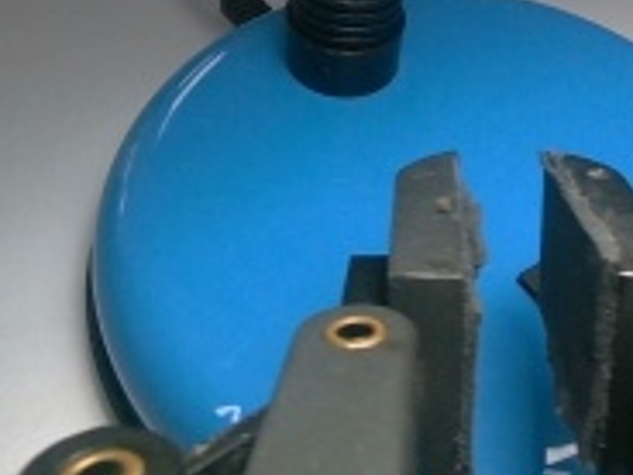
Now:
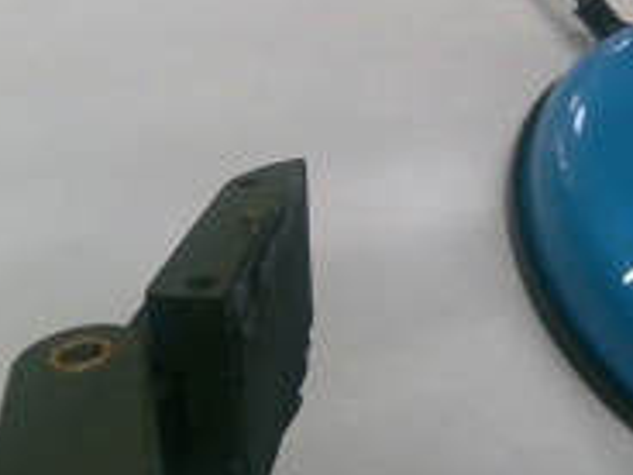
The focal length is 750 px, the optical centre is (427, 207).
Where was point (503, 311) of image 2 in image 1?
[68, 413]
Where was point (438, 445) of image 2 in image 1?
out of view
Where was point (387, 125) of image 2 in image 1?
out of view
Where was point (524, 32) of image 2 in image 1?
[172, 46]
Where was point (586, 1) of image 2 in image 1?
out of view
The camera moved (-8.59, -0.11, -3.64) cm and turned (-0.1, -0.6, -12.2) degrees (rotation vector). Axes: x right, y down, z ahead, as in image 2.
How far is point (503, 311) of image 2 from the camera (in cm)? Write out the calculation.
Match in image 1: (68, 413)
Lens distortion: small
Without the rotation = (68, 413) rotated by (0.1, 0.6, 12.2) degrees = (43, 331)
Parallax in x = 43 - 503 = -460 px
Pixels from centre = 43 - 427 = -384 px
Depth = (focal length · move right - pixels from centre · move ahead) / parallax = (750 · (-8.59) - (-384) · (-3.64)) / (-460) = (-6442.5 - 1397.76) / (-460) = -7840.26 / (-460) = 17.0 cm
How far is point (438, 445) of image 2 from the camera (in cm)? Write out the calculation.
Match in image 1: out of view, so can't triangulate
Depth by eye ≈ 14.6 cm
